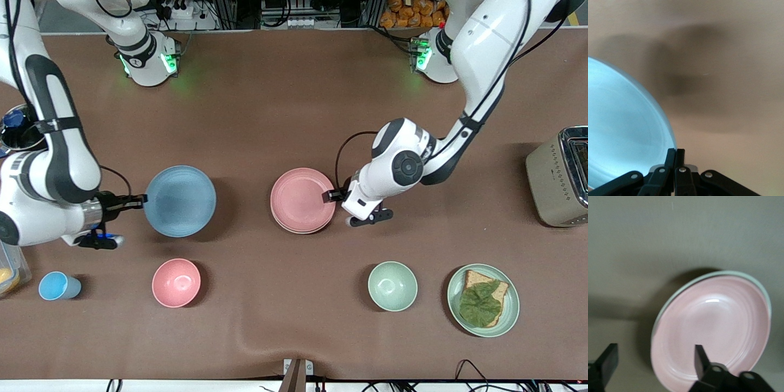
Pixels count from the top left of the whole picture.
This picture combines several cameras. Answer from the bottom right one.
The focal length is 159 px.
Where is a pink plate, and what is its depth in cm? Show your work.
Position in the image: (713, 326)
Edge pixels: (650, 347), (770, 309)
Apparent span = √((770 - 650)² + (347 - 309)²) = 126 px
Real span ≈ 18.0 cm
Depth = focal length × real span / apparent span = 159 × 18.0 / 126 = 22.7 cm
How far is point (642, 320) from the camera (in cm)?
22.5
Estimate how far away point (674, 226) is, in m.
0.189
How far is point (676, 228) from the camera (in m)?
0.190
